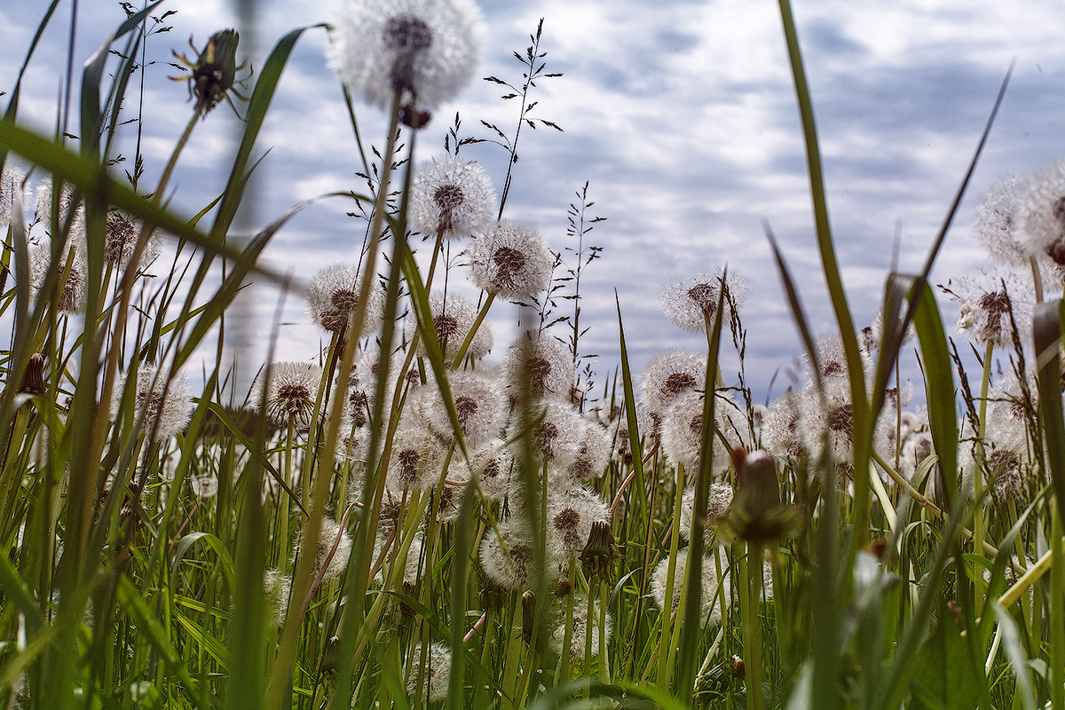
Tell me the distance from the viewpoint to the dandelion seed at pixel column 699, row 299. Measure in cm.
Answer:
50.7 centimeters
quick check: the dandelion bud at pixel column 213, row 69 or the point at column 420, row 54 closer to cam?
Answer:
The point at column 420, row 54
What's farther from the viewpoint: the point at column 569, row 527 or the point at column 1050, row 218?
Answer:
The point at column 569, row 527
